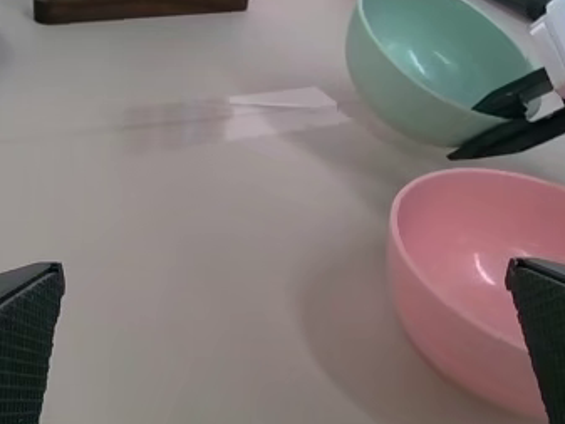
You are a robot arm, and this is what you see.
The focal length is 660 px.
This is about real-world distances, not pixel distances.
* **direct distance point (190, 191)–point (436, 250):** 14cm
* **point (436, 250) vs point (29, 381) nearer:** point (29, 381)
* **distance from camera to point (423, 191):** 32cm
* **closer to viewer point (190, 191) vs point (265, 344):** point (265, 344)
